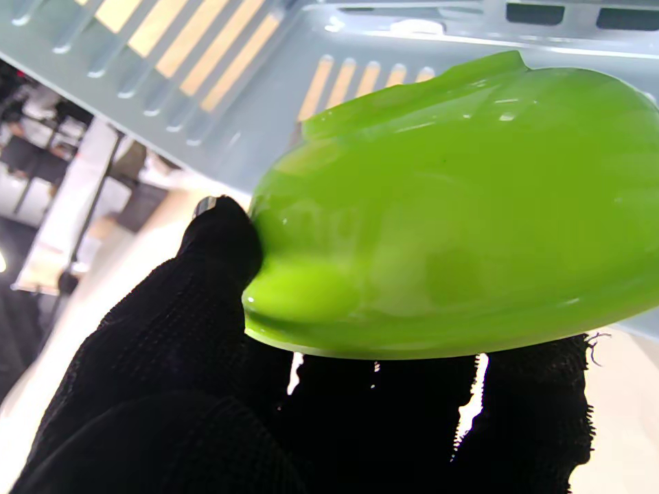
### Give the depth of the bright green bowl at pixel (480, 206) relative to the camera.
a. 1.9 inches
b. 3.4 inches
b. 3.4 inches

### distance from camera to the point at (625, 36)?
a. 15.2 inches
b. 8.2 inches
b. 8.2 inches

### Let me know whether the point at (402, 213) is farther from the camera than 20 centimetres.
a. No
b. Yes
a. No

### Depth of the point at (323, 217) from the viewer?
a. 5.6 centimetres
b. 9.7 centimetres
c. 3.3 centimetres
b. 9.7 centimetres

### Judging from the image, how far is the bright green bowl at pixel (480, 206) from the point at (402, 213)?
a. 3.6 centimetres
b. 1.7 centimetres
b. 1.7 centimetres

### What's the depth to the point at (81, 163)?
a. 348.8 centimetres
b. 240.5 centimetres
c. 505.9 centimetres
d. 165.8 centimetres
b. 240.5 centimetres

